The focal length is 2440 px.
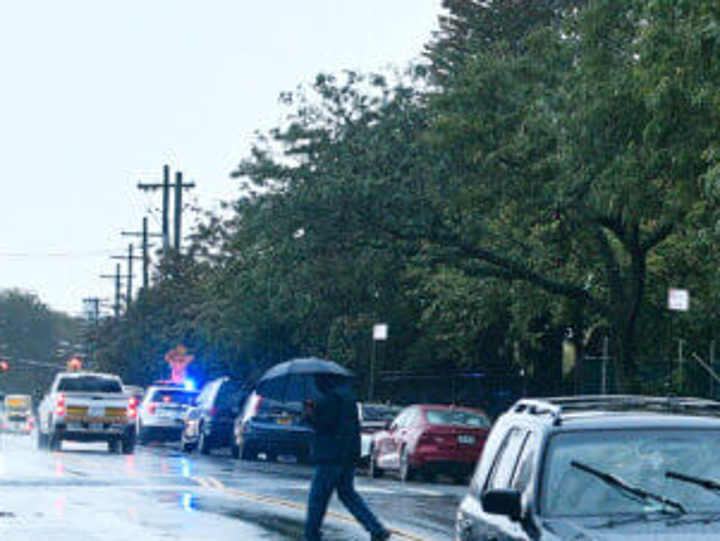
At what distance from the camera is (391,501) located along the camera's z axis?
35165mm

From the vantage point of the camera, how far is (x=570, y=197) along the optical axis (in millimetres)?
45173

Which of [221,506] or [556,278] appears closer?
[221,506]

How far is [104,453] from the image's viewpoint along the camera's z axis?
2286 inches

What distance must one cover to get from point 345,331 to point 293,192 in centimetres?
1538

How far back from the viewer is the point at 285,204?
164ft

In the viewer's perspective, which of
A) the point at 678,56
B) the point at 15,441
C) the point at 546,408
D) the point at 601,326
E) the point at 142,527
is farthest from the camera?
the point at 15,441

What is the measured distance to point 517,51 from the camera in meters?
77.1

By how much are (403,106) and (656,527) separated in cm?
3834

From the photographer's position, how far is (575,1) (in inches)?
2996

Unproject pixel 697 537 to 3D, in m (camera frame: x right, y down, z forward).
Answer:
(1.72, 1.36, 12.35)

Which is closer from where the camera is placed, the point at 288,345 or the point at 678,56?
the point at 678,56

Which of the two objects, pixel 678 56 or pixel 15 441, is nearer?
pixel 678 56

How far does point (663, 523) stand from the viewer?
12743 mm

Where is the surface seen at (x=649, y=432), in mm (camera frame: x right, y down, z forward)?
(1623, 905, 13589)

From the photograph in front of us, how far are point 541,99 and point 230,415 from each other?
58.5ft

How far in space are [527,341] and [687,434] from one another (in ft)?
147

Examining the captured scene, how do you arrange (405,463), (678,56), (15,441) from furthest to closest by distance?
1. (15,441)
2. (405,463)
3. (678,56)

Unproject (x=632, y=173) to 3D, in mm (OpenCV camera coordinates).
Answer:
(4685, -1668, 41796)

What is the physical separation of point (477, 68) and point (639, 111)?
6463mm

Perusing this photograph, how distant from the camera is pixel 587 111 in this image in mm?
42161

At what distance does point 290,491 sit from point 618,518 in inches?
936

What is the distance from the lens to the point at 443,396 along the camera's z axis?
220ft
